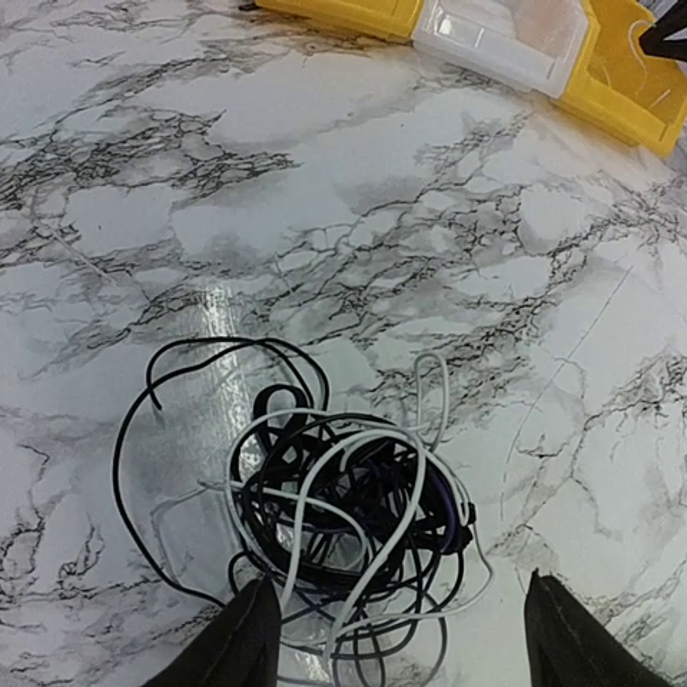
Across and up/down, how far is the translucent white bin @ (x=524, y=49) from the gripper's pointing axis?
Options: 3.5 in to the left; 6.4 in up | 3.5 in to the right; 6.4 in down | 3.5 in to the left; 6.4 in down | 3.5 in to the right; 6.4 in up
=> 3.5 in to the right; 6.4 in up
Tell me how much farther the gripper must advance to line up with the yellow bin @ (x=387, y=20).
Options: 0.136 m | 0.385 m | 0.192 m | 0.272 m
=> 0.272 m
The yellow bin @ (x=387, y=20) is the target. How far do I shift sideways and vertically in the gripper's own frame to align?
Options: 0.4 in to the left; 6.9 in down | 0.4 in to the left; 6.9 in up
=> 0.4 in to the left; 6.9 in up
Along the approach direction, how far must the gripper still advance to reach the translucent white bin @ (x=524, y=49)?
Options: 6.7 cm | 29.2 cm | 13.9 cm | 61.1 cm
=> 29.2 cm
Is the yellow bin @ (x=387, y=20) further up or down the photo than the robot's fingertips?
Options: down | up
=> up
